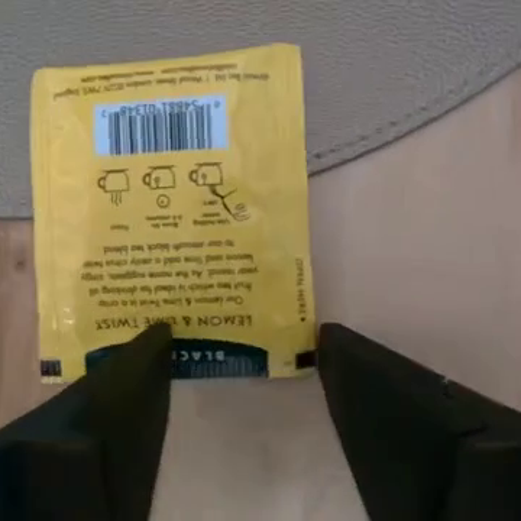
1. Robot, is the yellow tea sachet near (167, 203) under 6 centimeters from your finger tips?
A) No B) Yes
B
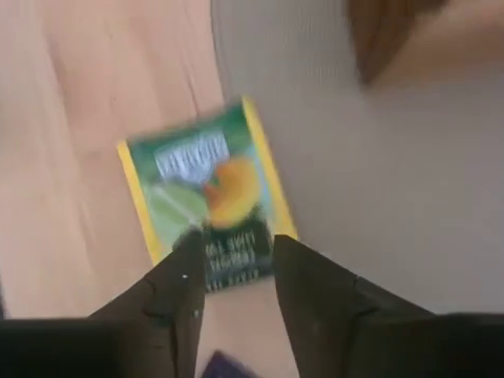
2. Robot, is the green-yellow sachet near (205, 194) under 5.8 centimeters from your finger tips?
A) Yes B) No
A
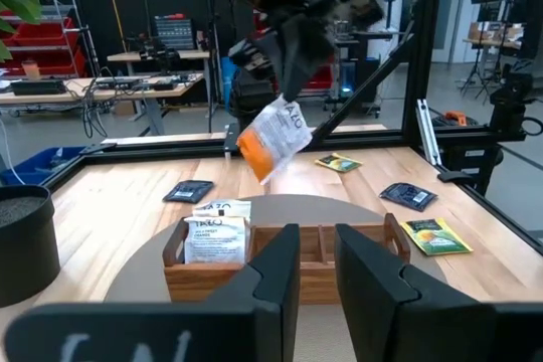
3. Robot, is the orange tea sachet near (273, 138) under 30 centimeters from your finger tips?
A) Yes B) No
A
